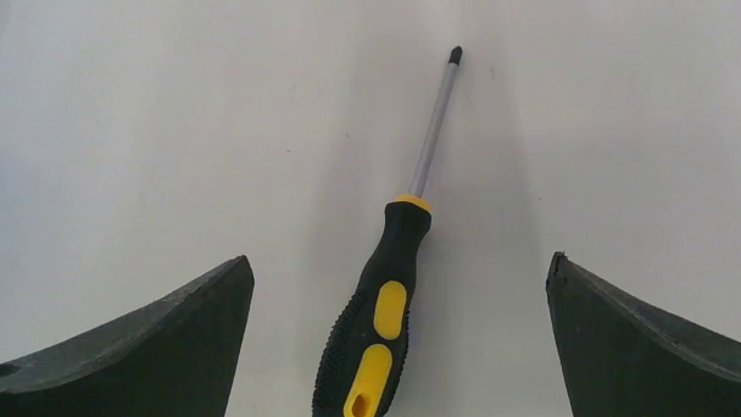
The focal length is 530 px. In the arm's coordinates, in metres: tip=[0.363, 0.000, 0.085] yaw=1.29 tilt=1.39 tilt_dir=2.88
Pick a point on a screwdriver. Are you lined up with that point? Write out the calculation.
Screwdriver: pixel (366, 350)
Spot straight below the gripper: (420, 341)
Gap right in the picture ≈ -0.018 m
Gap up in the picture ≈ -0.010 m
Picture right, in the arm's axes = (cos(yaw), sin(yaw)) = (cos(1.29), sin(1.29)) = (0.277, 0.961)
Picture up, in the arm's axes = (-sin(yaw), cos(yaw)) = (-0.961, 0.277)
Move = gap right × picture right + gap up × picture up = -0.018 × (0.277, 0.961) + (-0.010) × (-0.961, 0.277) = (0.005, -0.020) m
Target = tip + move = (0.363, 0.000) + (0.005, -0.020) = (0.368, -0.020) m
Length of the move = √(0.005² + (-0.020)²) = 0.021 m
Lined up (within 0.02 m)? 0.021 ≥ 0.02, so no
